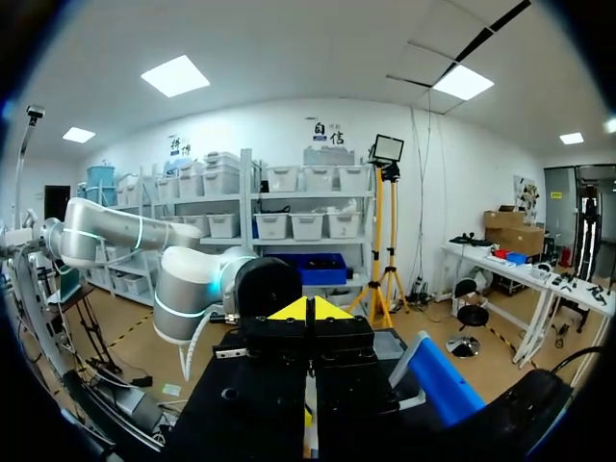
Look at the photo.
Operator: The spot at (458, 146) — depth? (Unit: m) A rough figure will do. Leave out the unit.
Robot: 2.3
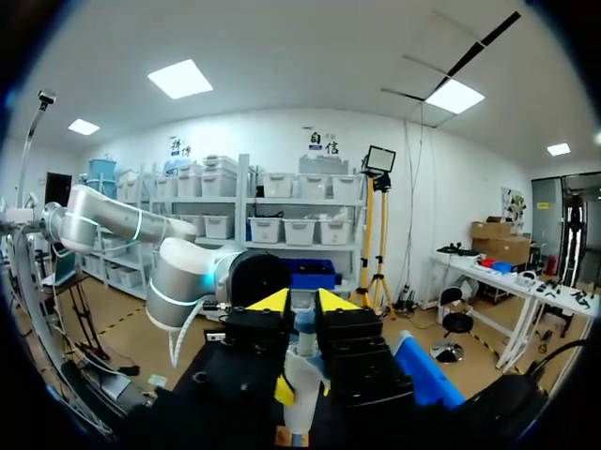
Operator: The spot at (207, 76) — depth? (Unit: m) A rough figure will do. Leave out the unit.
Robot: 1.5
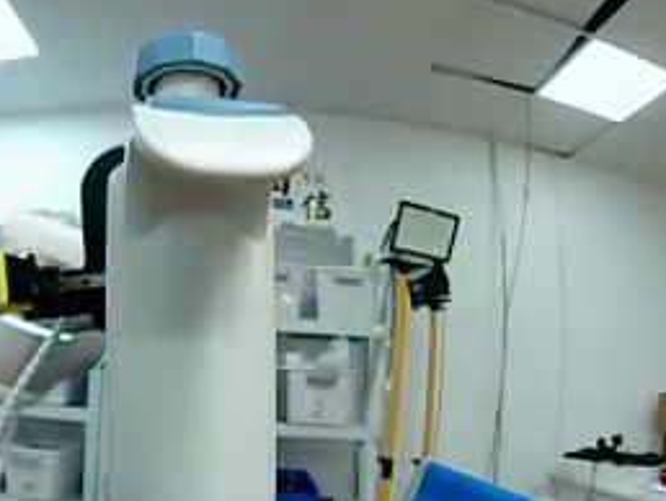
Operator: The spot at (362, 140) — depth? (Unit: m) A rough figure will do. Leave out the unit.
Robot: 3.1
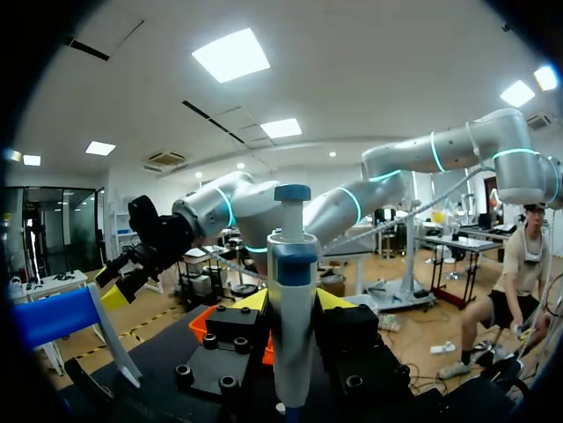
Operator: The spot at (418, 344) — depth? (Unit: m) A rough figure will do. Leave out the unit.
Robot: 1.0
